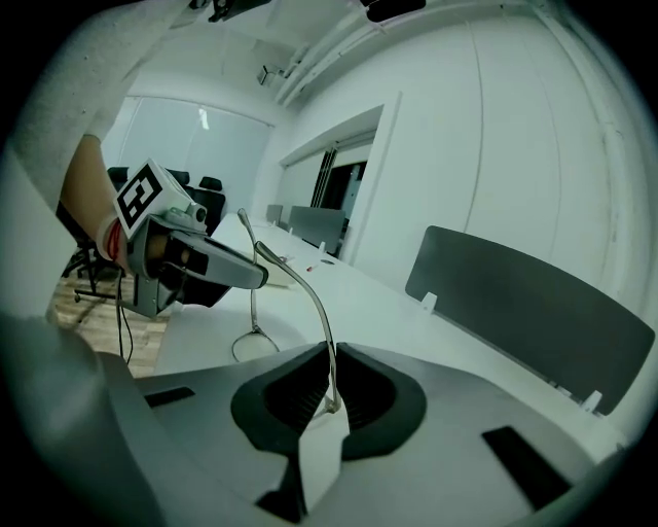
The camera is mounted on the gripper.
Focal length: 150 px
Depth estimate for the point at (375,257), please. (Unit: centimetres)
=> 75.5
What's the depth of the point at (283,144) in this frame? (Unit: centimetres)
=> 221.5
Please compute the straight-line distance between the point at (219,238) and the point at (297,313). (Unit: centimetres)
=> 57.1
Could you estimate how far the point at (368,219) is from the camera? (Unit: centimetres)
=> 80.3
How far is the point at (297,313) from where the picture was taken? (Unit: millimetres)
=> 268
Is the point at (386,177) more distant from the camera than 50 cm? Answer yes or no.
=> yes
